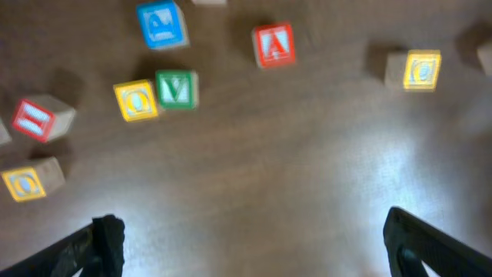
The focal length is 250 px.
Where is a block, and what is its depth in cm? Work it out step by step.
Pixel: (34, 179)
Edges: (27, 161), (40, 197)
Apparent span = √((40 − 27)² + (197 − 161)²) = 38 px
Physical span ≈ 3.8 cm
Distance = focal length × physical span ÷ apparent span = 250 × 3.8 ÷ 38 = 25.0 cm
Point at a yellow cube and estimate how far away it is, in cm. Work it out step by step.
Pixel: (134, 92)
Edges: (131, 81), (140, 119)
Apparent span = √((140 − 131)² + (119 − 81)²) = 39 px
Physical span ≈ 3.3 cm
Distance = focal length × physical span ÷ apparent span = 250 × 3.3 ÷ 39 = 21.2 cm
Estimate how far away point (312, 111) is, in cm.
25.7
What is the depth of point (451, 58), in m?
0.248
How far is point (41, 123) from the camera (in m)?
0.218
